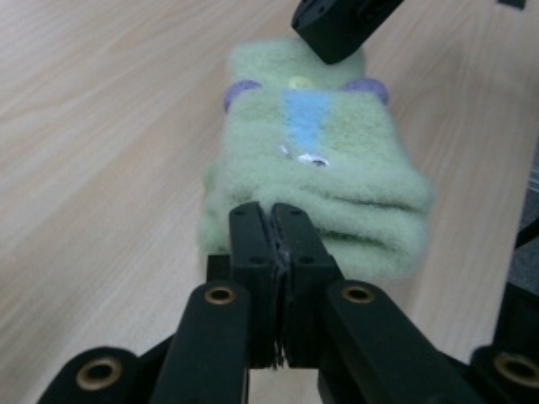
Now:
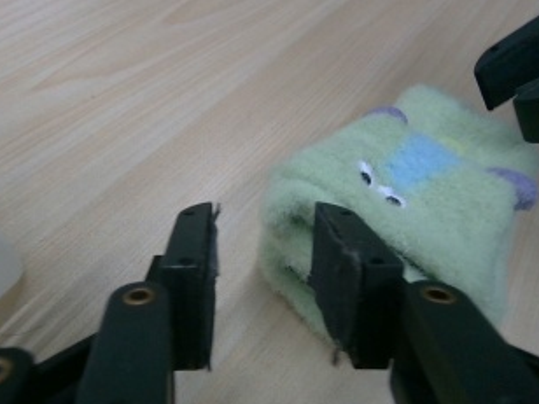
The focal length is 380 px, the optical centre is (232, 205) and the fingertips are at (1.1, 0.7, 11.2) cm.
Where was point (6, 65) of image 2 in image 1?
out of view
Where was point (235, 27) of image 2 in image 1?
[174, 47]
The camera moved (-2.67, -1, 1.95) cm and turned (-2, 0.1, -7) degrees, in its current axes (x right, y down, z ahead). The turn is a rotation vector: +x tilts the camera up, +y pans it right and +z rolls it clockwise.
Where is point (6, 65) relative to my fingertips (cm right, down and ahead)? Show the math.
Same point in image 1: out of view, so can't triangulate
Estimated depth ~ 19.0 cm
Right of the camera ~ -11.5 cm
Down from the camera ~ -7.1 cm
Offset = (right, down, depth) - fingertips = (-11.5, -7.1, 19.0) - (1.1, 0.7, 11.2) = (-12.6, -7.8, 7.8) cm
Between the fingers? no
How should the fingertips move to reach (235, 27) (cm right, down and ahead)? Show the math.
Same point in image 1: (174, 47)
Lens distortion: small
Without the rotation = (174, 47) rotated by (2, -0.1, 7) degrees = (193, 25)
Shift in x = 193 - 235 = -42 px
Pixels from centre = 193 - 232 = -39 px
Depth = (focal length * move right - pixels from centre * move ahead) / shift = (380 * (-2.67) - (-39) * 1.95) / (-42) = (-1014.6 - (-76.05)) / (-42) = -938.55 / (-42) = 22.3 cm
Right of the camera = (x - centre x) * depth / focal length = (235 - 232) * 22.3 / 380 = 0.2 cm
Down from the camera = (y - centre y) * depth / focal length = (27 - 205) * 22.3 / 380 = -10.4 cm
Offset = (right, down, depth) - fingertips = (0.2, -10.4, 22.3) - (1.1, 0.7, 11.2) = (-0.9, -11.1, 11.1) cm
Between the fingers? no
